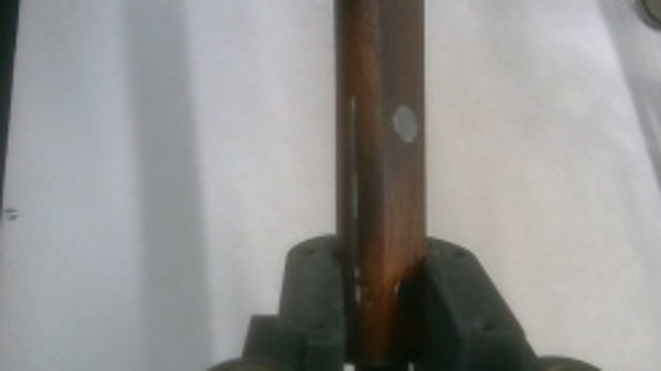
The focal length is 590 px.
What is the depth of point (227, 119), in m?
0.164
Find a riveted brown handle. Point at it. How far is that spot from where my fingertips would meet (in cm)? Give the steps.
Where the fingertips would meet: at (370, 279), depth ≈ 11.2 cm
Riveted brown handle: at (382, 264), depth ≈ 8.1 cm
Ahead = object depth − fingertip depth = 8.1 − 11.2 = -3.1 cm
Right of the fingertips ≈ -0.1 cm
Down from the fingertips ≈ -0.4 cm
Distance = √(ahead² + right² + down²) = √((-3.1)² + (-0.1)² + (-0.4)²) = 3.1 cm
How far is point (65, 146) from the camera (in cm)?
14.4
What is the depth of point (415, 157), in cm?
8.2
